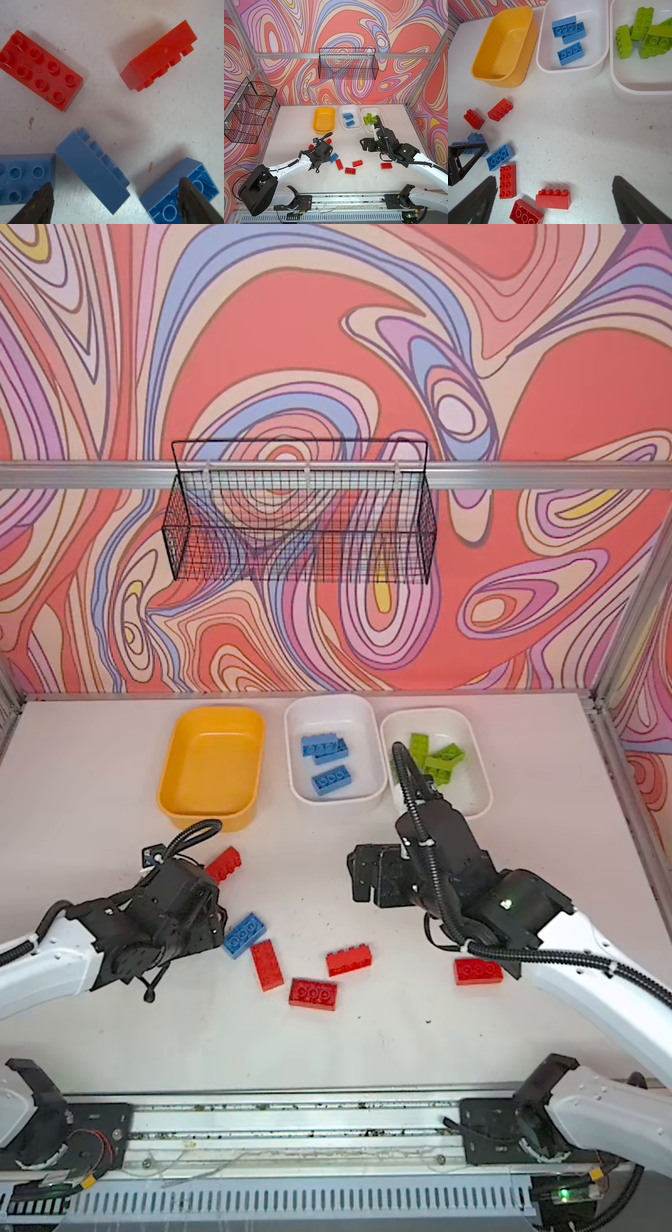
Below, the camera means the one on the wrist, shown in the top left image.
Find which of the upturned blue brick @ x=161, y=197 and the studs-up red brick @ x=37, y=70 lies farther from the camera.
It's the studs-up red brick.
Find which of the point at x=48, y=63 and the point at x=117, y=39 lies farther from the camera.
Farther: the point at x=117, y=39
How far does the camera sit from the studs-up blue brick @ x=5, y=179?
Its depth is about 10.1 centimetres.
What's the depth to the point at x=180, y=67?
15.6 centimetres or so.
